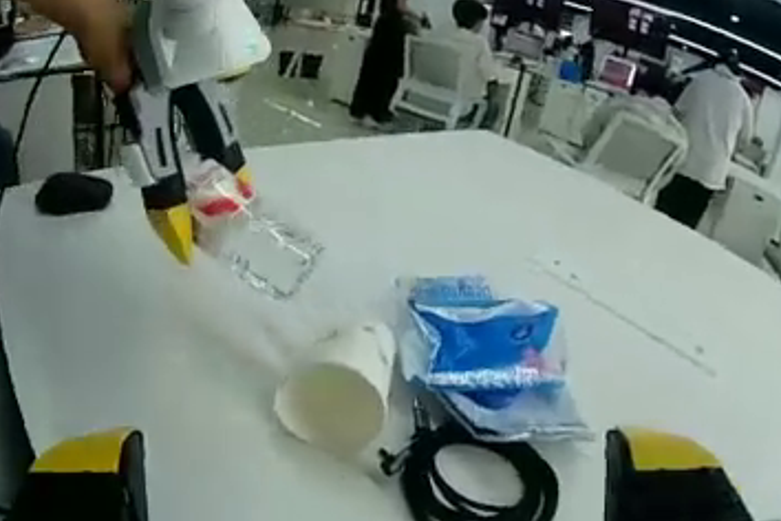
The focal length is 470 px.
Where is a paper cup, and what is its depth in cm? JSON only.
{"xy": [334, 391], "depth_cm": 26.3}
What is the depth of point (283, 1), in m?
4.930
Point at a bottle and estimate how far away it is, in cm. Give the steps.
Position in the image: (261, 246)
Opposite edges: (191, 193), (305, 277)
Size in pixels = √((305 - 191)² + (277 - 193)²) = 142 px
Actual size ≈ 10.0 cm
Distance from the camera = focal length · actual size / size in pixels = 470 · 10.0 / 142 = 33.1 cm
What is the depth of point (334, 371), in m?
0.259
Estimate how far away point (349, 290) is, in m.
0.448
